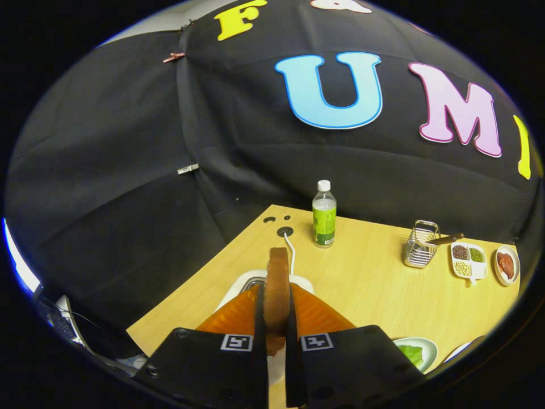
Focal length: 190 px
What's the range from the camera to the green-labelled bottle located at (324,215), in cm? Just the number. 46.5
Let me know whether the wooden table located at (363,284) is farther from the camera than 80 cm. no
The white toaster located at (244,284) or the spot at pixel (311,201): which one is farther away from the camera? spot at pixel (311,201)
I want the one farther from the camera, the spot at pixel (316,97) or the spot at pixel (265,144). spot at pixel (265,144)
Distance between the spot at pixel (166,257) and the white toaster located at (244,284) please
Use cm. Just the number. 62.0
How far is the wooden table located at (363,284) to the spot at pixel (263,205), in cm? Just the number. 60.9
What is the depth value of the spot at pixel (263,205), in cm? Just the number. 87.8
